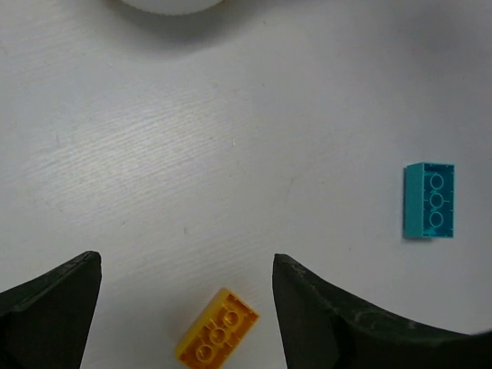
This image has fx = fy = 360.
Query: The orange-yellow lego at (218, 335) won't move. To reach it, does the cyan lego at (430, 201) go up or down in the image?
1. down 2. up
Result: 1
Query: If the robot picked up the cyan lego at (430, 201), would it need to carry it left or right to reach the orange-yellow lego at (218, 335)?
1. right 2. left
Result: 2
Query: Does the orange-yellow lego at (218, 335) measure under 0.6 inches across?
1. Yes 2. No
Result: 2
